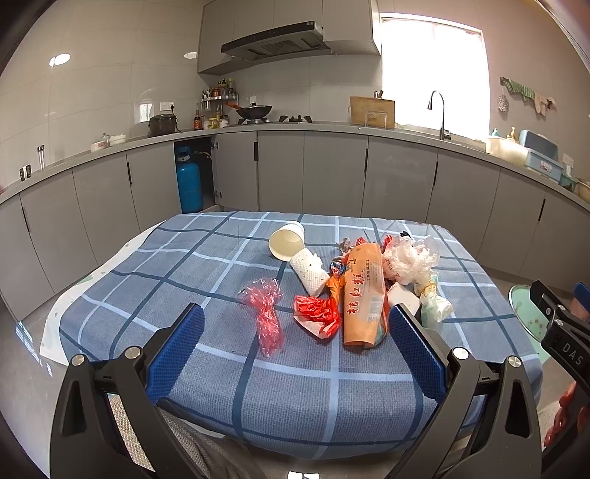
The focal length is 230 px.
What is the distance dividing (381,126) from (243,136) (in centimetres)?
105.3

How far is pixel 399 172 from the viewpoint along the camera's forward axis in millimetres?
1203

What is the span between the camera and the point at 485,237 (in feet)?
3.470

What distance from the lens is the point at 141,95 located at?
134.0 cm

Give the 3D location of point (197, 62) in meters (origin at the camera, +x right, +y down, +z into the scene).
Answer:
(-1.039, -1.905, 1.682)

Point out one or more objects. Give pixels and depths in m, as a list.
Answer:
- orange snack bag [363,291]: 0.310 m
- paper cup [287,241]: 0.449 m
- red cellophane wrapper [266,313]: 0.284 m

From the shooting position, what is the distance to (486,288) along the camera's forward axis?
353 mm

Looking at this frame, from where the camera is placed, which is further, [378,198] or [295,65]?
[295,65]

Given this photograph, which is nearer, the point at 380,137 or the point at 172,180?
the point at 380,137

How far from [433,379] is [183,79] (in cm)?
260.9

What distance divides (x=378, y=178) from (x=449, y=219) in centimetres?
51.4

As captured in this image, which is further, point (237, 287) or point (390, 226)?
point (390, 226)

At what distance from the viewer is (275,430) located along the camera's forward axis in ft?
0.608

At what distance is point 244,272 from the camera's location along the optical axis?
423mm

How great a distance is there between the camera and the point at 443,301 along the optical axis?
257 millimetres

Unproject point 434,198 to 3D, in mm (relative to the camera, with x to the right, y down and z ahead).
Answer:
(826, -263, 1154)

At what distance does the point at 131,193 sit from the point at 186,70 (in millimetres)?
1491

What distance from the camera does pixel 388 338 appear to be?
280 mm
